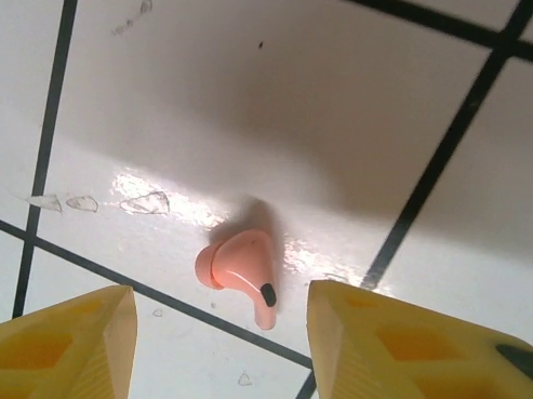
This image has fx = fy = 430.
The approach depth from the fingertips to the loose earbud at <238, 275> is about 0.01 m.
